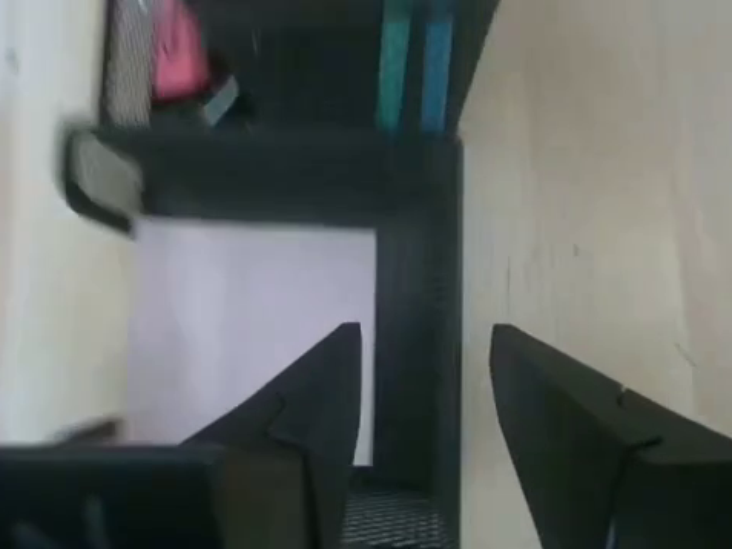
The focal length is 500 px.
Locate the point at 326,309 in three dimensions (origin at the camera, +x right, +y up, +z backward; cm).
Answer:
(-1.3, -1.2, -16.9)

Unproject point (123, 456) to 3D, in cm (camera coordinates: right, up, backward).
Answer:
(-1.7, -1.3, -3.5)

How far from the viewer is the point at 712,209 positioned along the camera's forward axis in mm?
166

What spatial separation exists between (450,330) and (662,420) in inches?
3.95

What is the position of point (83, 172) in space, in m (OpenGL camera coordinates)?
(-0.078, 0.028, -0.139)

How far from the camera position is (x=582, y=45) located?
0.175 m

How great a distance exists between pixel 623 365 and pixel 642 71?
0.340ft

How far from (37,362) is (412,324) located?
0.129 metres

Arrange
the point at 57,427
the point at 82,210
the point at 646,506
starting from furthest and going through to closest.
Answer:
the point at 57,427 → the point at 82,210 → the point at 646,506

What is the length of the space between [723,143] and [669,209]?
3.1cm

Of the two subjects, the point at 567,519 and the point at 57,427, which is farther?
the point at 57,427

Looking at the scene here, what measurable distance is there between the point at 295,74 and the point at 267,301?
0.077 meters

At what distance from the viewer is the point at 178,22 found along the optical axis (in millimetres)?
177

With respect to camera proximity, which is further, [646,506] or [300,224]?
[300,224]

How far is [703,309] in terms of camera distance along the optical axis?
0.163 meters

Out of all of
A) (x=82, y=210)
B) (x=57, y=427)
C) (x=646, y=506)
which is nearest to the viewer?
(x=646, y=506)

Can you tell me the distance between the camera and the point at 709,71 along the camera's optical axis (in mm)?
172

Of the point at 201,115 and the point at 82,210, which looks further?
the point at 201,115

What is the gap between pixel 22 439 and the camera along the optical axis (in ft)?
0.556

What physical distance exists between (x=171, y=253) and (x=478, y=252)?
0.106 m

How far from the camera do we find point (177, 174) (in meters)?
0.153

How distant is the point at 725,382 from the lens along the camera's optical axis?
0.525ft

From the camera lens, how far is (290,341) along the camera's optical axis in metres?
0.169
